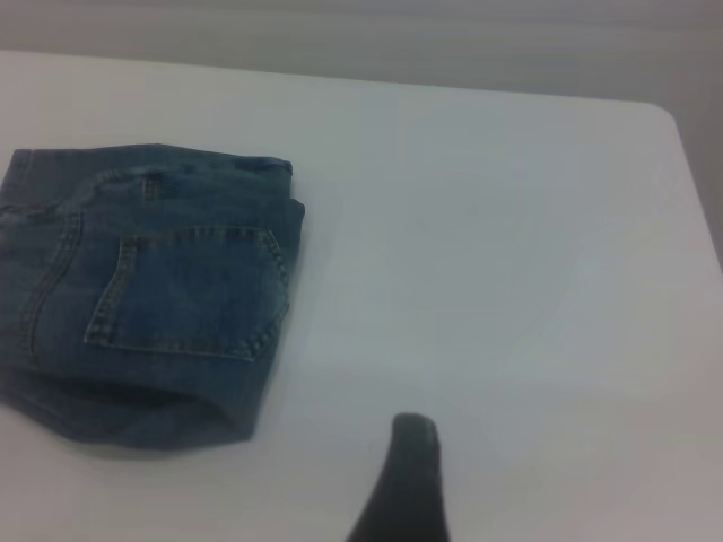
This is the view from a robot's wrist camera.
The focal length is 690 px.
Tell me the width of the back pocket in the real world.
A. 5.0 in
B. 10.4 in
A.
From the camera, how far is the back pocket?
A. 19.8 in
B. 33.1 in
A.
